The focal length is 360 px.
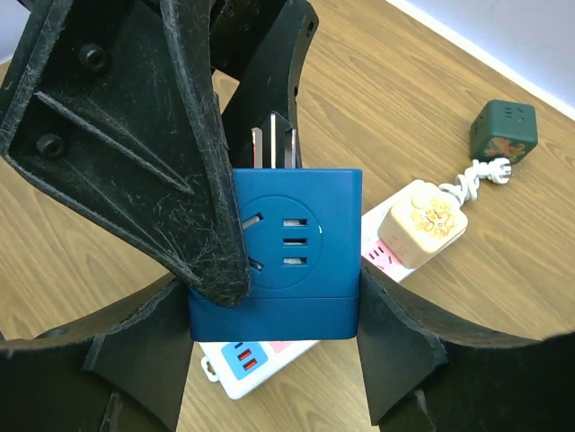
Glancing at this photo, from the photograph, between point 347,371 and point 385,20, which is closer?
point 347,371

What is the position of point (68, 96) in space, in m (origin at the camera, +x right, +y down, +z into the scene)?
(-0.063, -0.035, 0.100)

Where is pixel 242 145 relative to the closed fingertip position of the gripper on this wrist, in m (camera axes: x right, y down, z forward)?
(-0.019, -0.056, 0.031)

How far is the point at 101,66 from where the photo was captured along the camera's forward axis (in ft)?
0.330

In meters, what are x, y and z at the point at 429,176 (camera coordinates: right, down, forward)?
(0.177, -0.052, 0.445)

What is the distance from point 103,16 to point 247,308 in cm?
9.5

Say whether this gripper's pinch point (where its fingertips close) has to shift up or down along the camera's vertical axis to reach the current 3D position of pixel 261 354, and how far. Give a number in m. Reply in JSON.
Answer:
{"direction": "down", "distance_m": 0.108}

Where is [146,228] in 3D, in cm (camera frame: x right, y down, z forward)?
(-4.4, 0.3, 10.9)

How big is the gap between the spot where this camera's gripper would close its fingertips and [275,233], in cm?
3.5

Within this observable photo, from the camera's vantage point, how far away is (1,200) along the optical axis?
433mm

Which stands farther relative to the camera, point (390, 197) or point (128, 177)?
point (390, 197)

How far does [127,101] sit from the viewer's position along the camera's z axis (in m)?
0.102

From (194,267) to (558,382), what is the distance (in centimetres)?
9.1

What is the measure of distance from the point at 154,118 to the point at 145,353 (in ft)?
0.210

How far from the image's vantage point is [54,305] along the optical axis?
38.2 centimetres

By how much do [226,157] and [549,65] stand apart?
1.873ft

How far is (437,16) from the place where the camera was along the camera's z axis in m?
0.562

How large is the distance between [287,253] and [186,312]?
0.138 feet

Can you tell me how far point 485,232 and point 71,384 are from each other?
0.444 meters

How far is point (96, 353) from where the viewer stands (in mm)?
68

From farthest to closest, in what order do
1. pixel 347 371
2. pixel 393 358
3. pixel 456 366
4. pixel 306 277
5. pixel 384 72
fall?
pixel 384 72, pixel 347 371, pixel 306 277, pixel 393 358, pixel 456 366

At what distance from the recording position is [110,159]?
0.107m

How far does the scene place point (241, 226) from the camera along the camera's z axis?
11.2 centimetres

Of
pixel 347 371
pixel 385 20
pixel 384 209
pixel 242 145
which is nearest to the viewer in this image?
pixel 242 145

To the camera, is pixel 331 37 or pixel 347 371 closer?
pixel 347 371

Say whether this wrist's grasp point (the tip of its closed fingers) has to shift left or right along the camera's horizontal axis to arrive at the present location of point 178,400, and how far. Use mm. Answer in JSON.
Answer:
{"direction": "left", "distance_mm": 31}

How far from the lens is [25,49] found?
9.2 cm
